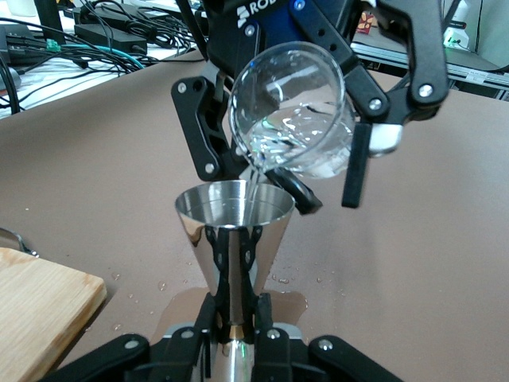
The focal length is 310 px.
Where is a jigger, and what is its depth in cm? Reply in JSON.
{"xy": [232, 255], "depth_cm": 11.4}
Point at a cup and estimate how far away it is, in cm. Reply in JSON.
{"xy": [292, 122], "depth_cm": 15.3}
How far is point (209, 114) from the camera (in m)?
0.19
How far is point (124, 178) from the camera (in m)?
0.35
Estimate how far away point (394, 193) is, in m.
0.41
